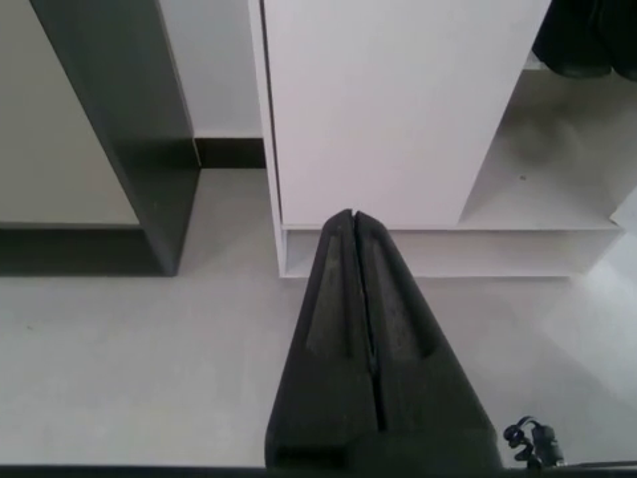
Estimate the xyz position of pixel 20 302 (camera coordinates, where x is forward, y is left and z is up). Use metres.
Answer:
(0.627, 0.435, -0.092)

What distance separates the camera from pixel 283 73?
0.393 metres

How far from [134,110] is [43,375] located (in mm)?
368

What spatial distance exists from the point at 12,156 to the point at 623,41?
64.9cm

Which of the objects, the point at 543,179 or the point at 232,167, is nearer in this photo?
the point at 543,179

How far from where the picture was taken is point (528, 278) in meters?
0.666

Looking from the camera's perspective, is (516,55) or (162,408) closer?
(516,55)

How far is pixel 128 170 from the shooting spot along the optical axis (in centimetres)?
49.3

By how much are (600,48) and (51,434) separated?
757 millimetres

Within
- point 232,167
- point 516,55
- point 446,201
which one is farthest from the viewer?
point 232,167

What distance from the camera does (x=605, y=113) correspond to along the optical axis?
0.585m

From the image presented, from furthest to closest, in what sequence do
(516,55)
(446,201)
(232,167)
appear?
(232,167), (446,201), (516,55)

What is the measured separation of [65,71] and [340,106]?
25.2cm

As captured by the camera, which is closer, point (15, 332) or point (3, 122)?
point (3, 122)

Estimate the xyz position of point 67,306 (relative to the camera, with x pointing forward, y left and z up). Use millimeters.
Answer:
(626, 366, -98)

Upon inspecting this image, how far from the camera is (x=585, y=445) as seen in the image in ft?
1.736

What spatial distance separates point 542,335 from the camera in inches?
24.14

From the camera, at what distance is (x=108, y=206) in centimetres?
52.3

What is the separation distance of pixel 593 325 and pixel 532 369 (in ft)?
0.409

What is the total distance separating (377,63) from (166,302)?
1.463 ft

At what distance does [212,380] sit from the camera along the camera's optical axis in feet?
1.861

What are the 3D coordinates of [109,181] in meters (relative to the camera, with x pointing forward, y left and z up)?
(0.492, 0.237, 0.066)

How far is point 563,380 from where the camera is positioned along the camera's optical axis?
1.894 feet
